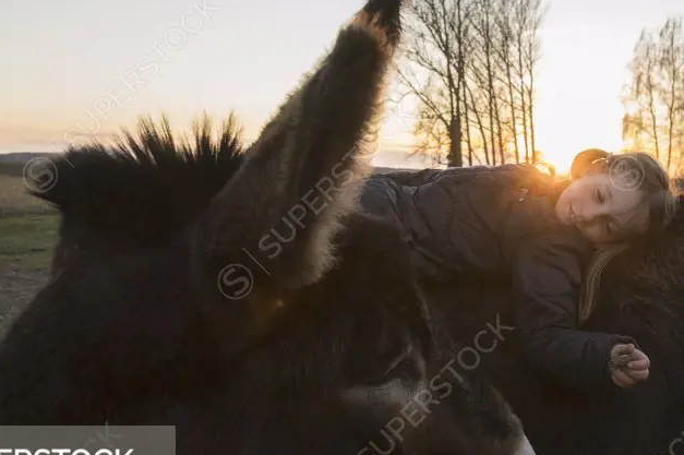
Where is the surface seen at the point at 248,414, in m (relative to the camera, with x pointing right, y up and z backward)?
(-0.29, -0.58, -2.25)

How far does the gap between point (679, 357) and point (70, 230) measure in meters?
2.38

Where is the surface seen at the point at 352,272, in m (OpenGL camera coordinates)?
(0.04, -0.14, -2.20)

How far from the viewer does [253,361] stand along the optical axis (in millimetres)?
2247

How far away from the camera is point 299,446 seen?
7.26ft

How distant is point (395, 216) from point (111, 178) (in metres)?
1.03

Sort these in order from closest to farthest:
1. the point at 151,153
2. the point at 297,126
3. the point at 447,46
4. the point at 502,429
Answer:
the point at 297,126 → the point at 502,429 → the point at 151,153 → the point at 447,46

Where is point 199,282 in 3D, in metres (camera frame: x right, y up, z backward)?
(-0.43, -0.16, -2.18)

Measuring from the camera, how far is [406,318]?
2.17m

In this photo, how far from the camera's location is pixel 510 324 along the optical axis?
2785mm

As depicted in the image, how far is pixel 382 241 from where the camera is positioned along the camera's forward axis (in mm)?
2217

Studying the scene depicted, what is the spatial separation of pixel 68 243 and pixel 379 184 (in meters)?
1.17

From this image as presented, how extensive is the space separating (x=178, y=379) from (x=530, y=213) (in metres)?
1.48

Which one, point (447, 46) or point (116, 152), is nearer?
point (116, 152)

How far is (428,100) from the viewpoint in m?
18.7

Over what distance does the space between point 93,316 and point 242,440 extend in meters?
0.61

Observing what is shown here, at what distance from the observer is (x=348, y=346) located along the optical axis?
7.16 feet

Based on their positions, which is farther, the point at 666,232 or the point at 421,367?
the point at 666,232

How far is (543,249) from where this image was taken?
107 inches

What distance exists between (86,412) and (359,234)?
3.29ft

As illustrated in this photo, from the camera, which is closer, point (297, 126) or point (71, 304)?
point (297, 126)

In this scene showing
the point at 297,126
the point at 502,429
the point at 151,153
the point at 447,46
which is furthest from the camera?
the point at 447,46

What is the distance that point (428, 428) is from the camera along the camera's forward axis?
2170mm
